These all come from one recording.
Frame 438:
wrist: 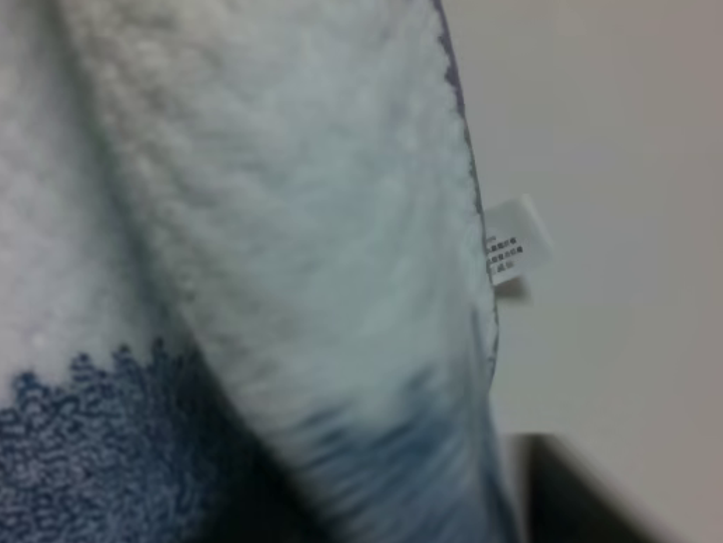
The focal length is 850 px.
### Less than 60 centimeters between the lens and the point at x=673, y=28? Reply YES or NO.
YES.

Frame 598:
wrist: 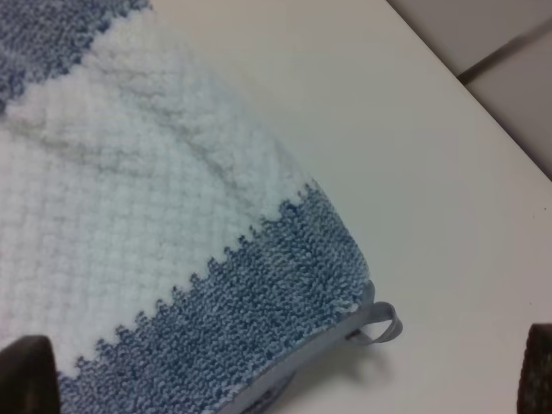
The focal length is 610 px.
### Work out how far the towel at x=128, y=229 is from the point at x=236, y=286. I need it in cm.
4.8 centimeters.

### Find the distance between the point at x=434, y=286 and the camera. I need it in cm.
31.0 centimeters.

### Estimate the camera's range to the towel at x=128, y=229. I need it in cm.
23.6 centimeters.

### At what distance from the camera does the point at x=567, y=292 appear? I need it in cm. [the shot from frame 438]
25.4 centimeters.

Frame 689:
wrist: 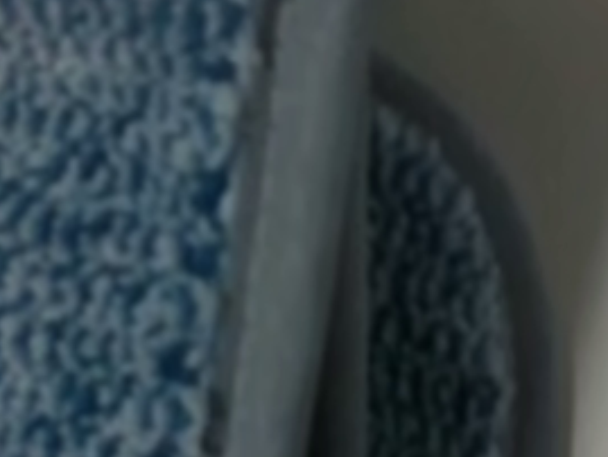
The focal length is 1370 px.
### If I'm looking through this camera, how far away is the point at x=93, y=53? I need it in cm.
10.5 centimeters.

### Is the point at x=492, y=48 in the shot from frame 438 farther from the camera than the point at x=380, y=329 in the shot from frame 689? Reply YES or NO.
YES.

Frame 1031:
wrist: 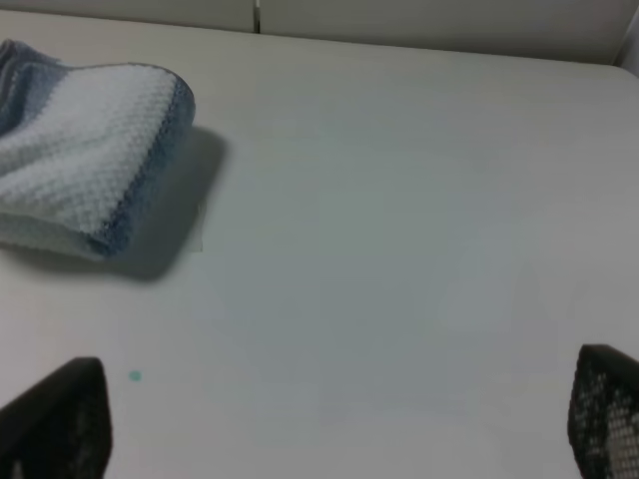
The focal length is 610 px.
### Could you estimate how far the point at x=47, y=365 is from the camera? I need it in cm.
38.7 centimeters.

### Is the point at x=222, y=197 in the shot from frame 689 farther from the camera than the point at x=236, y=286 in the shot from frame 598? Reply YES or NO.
NO.

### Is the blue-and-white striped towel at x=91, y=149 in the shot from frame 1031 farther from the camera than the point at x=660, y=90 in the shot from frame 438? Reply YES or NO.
YES.

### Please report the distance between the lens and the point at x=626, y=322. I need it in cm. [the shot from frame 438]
26.5 centimeters.

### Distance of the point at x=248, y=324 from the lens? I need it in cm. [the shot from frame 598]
23.7 centimeters.

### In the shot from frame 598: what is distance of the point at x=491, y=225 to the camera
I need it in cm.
33.1 centimeters.

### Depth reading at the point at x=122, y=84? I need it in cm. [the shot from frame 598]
24.1 centimeters.

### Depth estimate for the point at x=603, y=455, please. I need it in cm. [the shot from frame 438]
26.2 centimeters.

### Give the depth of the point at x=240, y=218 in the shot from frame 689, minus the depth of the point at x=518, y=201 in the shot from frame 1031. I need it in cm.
-42.5 centimeters.

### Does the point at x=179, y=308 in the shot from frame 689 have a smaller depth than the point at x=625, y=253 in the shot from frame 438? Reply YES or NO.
YES.

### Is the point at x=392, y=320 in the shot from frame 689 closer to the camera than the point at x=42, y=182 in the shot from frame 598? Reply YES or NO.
YES.

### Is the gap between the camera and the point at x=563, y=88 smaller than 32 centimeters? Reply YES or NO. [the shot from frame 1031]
NO.

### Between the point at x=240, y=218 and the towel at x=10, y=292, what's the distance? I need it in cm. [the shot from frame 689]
1.9 centimeters.

